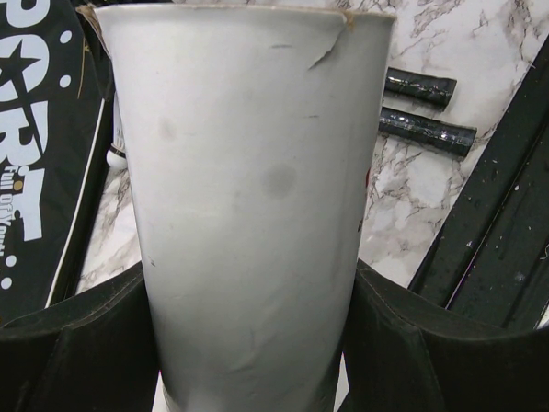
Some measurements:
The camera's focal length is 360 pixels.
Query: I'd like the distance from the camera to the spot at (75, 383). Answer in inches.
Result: 2.7 in
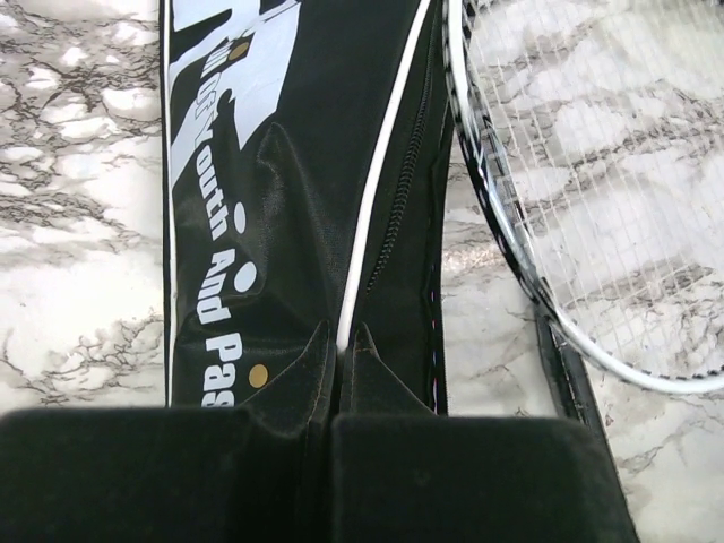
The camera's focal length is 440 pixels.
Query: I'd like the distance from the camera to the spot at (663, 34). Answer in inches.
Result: 14.7 in
